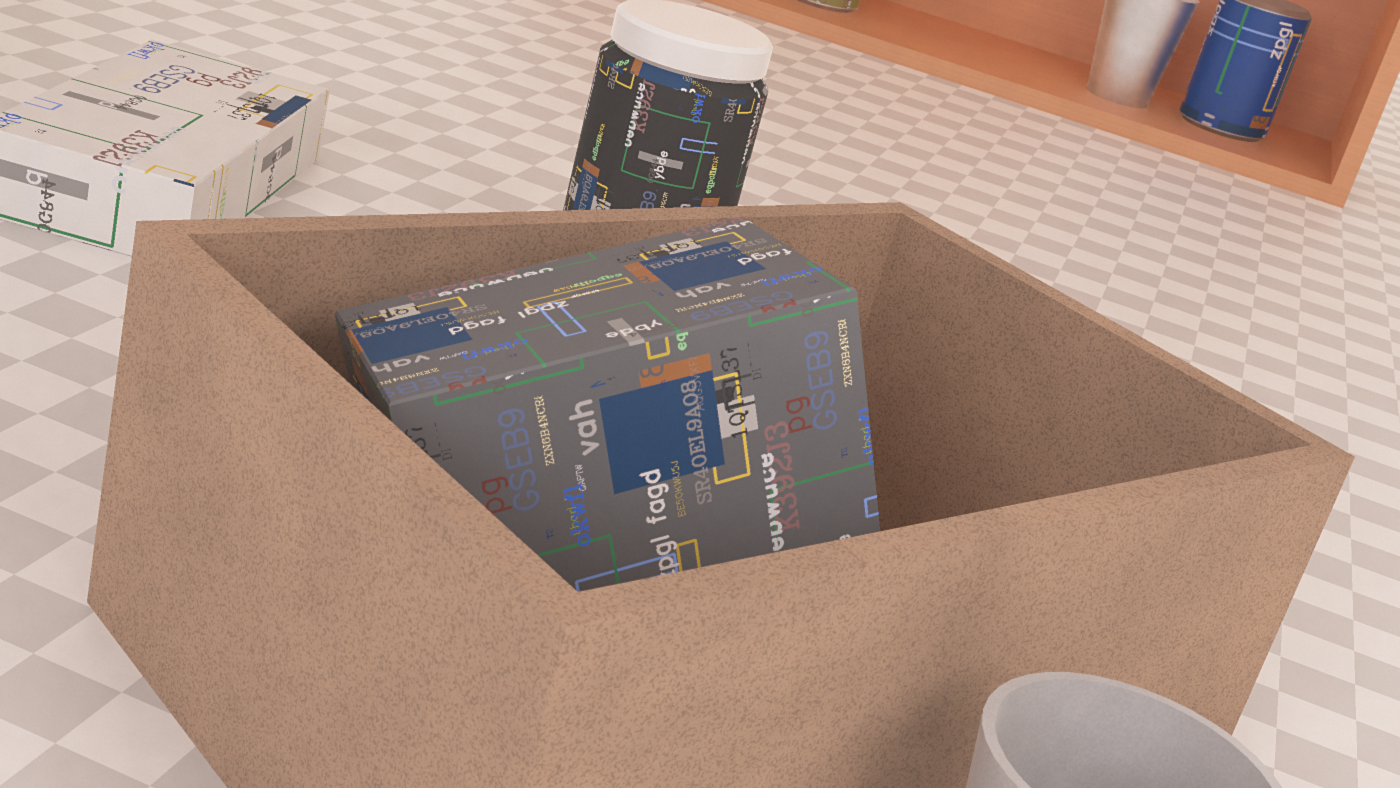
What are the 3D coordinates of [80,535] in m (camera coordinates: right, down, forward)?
(-0.191, 0.044, 0.555)

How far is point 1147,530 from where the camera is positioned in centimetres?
48.3

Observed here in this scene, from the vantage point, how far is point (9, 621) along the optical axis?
1.663 feet

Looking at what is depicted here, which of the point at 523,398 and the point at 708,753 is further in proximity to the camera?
the point at 523,398

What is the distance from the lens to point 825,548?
40.5 centimetres

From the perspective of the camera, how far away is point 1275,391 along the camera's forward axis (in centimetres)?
96.5

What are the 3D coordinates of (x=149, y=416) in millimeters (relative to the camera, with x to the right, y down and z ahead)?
(-147, 6, 482)

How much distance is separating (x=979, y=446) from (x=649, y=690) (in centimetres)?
29.3

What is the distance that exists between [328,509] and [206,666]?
0.271 ft

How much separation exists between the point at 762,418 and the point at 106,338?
0.323m

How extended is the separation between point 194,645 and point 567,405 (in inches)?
4.79

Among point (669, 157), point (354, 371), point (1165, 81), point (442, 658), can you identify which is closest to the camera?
point (442, 658)

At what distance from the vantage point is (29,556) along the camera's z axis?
0.538 meters

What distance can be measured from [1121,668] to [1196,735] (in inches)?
2.94

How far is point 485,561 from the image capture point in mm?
368

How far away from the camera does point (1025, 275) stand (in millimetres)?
630

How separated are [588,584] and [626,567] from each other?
0.035 ft

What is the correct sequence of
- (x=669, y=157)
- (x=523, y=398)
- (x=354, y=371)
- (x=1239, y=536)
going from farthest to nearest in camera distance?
1. (x=669, y=157)
2. (x=1239, y=536)
3. (x=354, y=371)
4. (x=523, y=398)

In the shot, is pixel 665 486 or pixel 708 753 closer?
pixel 708 753

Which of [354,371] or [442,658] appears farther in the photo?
[354,371]

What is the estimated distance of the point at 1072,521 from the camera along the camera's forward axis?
455 millimetres

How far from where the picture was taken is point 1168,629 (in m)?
0.520

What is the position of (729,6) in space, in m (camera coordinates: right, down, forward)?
(0.025, -0.326, 1.515)
